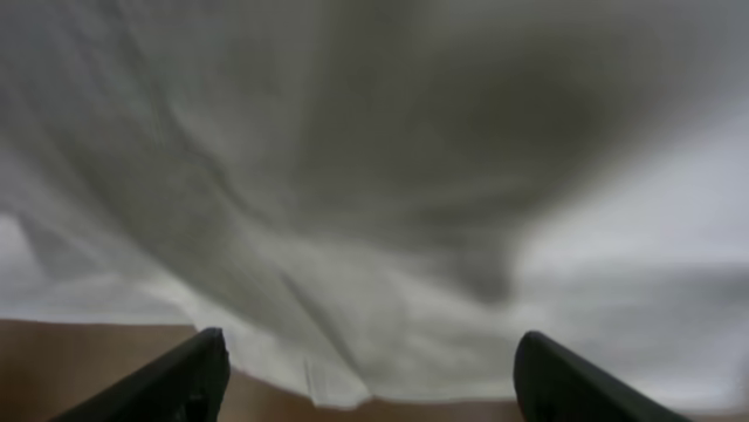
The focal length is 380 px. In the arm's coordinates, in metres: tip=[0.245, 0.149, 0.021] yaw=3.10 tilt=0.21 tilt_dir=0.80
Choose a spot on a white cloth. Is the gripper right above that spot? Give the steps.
White cloth: at (404, 179)
Where the gripper would land: (386, 259)
Error right in the picture ≈ 0.005 m
Error up in the picture ≈ 0.029 m
Picture right, in the arm's axes = (cos(yaw), sin(yaw)) = (cos(3.10), sin(3.10)) = (-0.999, 0.042)
Picture up, in the arm's axes = (-sin(yaw), cos(yaw)) = (-0.042, -0.999)
Move = error right × picture right + error up × picture up = 0.005 × (-0.999, 0.042) + 0.029 × (-0.042, -0.999) = (-0.006, -0.029) m
Target = tip + move = (0.245, 0.149) + (-0.006, -0.029) = (0.239, 0.120) m
Length of the move = √((-0.006)² + (-0.029)²) = 0.030 m
Lined up (within 0.02 m)? 0.030 ≥ 0.02, so no
